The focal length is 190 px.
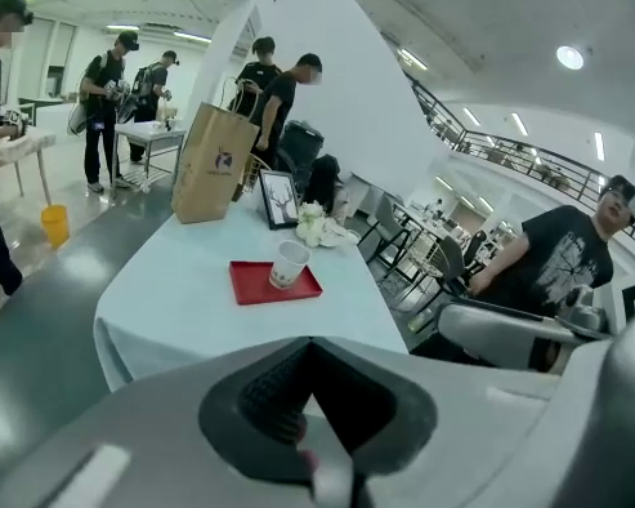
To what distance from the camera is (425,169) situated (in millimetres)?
3458

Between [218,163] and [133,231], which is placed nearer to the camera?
[218,163]

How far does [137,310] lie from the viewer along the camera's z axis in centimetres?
22.2

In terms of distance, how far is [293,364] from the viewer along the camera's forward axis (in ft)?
0.295

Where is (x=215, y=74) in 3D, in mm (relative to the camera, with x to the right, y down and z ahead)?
(-1182, -2111, 1579)

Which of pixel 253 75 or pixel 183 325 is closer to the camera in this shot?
pixel 183 325

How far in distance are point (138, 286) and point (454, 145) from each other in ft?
21.307

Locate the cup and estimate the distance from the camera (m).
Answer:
(287, 264), 0.361 m

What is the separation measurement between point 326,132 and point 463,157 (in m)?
3.784

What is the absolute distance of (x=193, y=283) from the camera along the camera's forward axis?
0.314m

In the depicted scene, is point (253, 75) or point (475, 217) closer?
point (253, 75)

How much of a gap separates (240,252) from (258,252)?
0.048 metres

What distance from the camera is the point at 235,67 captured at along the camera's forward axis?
210.1 cm

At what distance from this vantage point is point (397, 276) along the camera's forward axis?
7.915 feet

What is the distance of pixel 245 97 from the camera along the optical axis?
1616 millimetres

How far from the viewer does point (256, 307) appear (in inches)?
13.59

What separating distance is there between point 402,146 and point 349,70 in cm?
159.0

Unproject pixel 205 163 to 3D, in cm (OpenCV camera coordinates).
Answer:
(-23.4, -18.9, 34.5)
